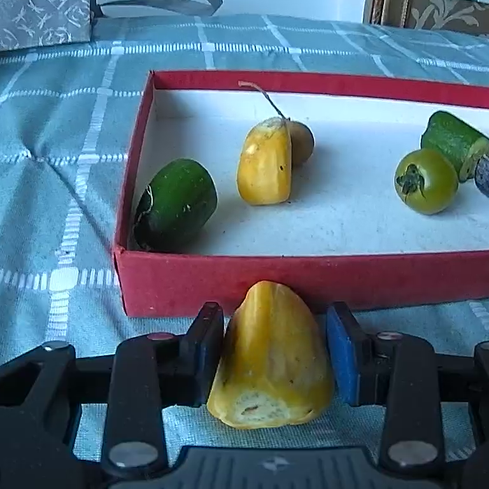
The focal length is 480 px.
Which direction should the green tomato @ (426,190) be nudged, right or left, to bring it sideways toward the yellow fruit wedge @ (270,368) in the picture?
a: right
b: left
b: left
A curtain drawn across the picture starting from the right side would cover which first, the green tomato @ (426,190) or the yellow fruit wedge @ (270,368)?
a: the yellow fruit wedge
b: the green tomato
b: the green tomato
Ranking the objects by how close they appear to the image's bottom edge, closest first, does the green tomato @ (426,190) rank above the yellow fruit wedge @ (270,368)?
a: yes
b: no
b: no
